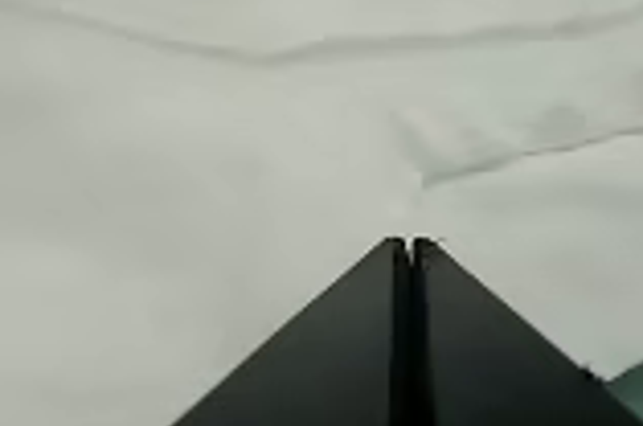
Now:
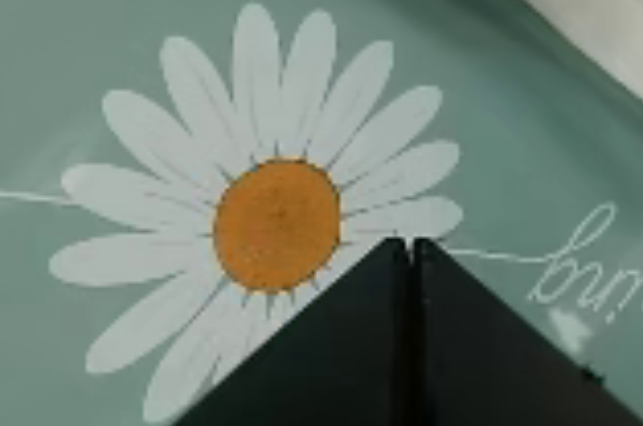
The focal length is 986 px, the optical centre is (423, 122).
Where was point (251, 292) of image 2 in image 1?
out of view
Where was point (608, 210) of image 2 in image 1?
out of view
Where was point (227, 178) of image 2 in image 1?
out of view
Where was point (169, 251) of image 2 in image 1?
out of view
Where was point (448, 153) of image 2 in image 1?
out of view
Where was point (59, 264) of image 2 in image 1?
out of view
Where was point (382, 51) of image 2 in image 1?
out of view
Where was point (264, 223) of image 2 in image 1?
out of view
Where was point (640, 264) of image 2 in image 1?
out of view
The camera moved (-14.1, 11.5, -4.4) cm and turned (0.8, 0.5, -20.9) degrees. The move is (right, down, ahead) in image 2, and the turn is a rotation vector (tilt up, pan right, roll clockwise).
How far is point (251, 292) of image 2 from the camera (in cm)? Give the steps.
Same point in image 1: out of view, so can't triangulate
Depth ≈ 27.0 cm
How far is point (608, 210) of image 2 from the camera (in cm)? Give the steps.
Same point in image 1: out of view, so can't triangulate
Depth ≈ 33.2 cm
